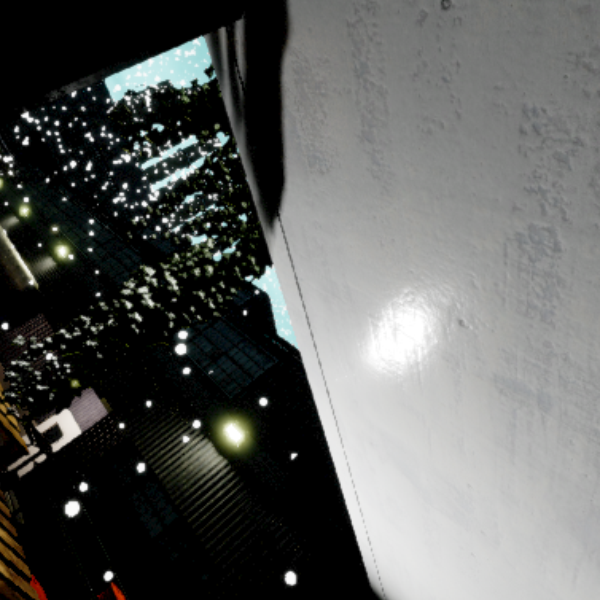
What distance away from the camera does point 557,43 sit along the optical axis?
154cm

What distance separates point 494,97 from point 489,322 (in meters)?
1.10

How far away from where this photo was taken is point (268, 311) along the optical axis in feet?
64.8

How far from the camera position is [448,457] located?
3653 mm

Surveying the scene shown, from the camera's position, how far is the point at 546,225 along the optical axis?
1.96 meters

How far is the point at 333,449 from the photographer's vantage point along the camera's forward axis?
5.49 metres

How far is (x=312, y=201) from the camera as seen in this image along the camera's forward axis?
10.0 ft

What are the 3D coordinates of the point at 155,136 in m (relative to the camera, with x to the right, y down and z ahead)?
(-0.89, -1.01, 2.97)

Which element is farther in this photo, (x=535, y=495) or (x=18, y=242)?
(x=18, y=242)

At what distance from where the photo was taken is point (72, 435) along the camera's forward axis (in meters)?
14.8

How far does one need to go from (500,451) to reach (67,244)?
19.8 metres

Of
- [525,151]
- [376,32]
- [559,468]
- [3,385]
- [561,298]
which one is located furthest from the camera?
[3,385]

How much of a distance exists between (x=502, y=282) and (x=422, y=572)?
4.26m

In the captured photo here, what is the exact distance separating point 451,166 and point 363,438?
309 cm

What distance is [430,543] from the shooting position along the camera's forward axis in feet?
16.0

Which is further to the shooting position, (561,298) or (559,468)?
(559,468)

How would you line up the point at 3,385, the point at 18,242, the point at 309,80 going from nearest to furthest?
the point at 309,80 < the point at 3,385 < the point at 18,242

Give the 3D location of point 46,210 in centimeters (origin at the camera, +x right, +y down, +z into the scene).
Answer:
(-1212, -428, 2297)

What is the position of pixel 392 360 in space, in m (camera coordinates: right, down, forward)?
(0.59, 0.38, 3.46)

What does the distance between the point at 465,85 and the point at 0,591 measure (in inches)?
210

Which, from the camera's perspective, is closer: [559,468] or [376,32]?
[376,32]

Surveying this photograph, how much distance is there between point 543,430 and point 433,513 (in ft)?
6.62

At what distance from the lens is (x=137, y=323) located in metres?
3.61
